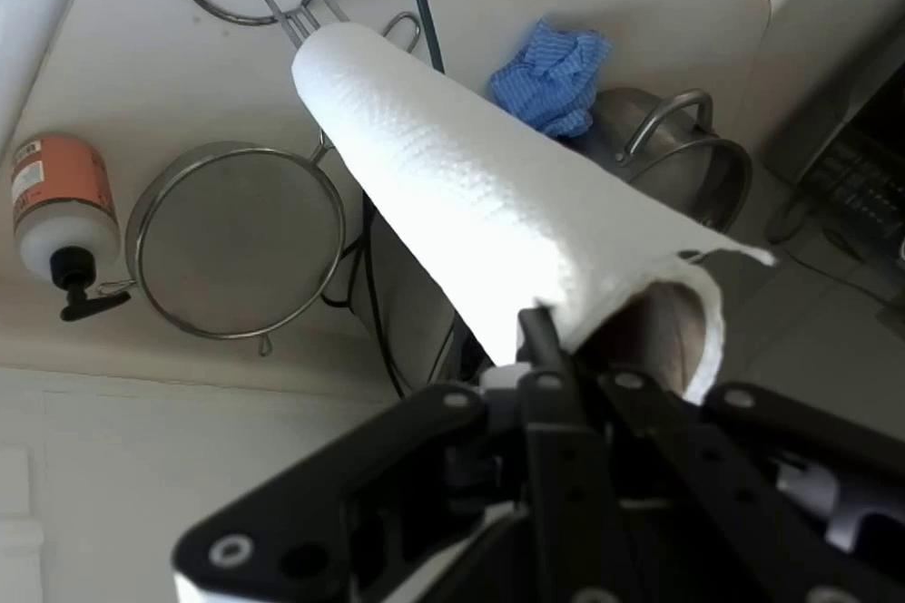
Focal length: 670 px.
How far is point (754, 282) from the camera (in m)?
1.38
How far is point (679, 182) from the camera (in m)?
0.71
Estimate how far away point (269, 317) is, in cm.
68.8
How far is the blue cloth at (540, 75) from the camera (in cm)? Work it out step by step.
True size ≈ 9.9 cm
Edges: (504, 66), (596, 90)
Size in pixels = sqrt((596 - 504)^2 + (90 - 66)^2) = 95 px
Depth = focal length * true size / size in pixels = 670 * 9.9 / 95 = 69.8 cm
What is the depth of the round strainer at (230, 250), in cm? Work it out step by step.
True size ≈ 19.3 cm
Edges: (206, 337), (260, 146)
Size in pixels = sqrt((260 - 206)^2 + (337 - 146)^2) = 198 px
Depth = focal length * true size / size in pixels = 670 * 19.3 / 198 = 65.3 cm
